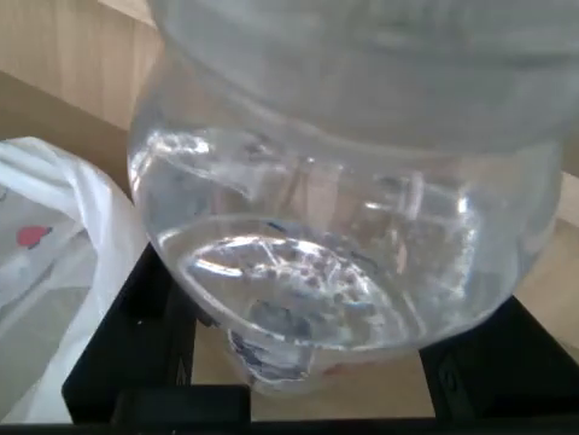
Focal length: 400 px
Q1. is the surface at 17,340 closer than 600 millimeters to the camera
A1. yes

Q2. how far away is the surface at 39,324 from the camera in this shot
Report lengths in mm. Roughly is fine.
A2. approximately 318 millimeters

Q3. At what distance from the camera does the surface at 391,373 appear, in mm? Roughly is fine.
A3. approximately 416 millimeters

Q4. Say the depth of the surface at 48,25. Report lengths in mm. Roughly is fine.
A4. approximately 413 millimeters

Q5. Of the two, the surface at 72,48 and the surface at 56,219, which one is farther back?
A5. the surface at 72,48

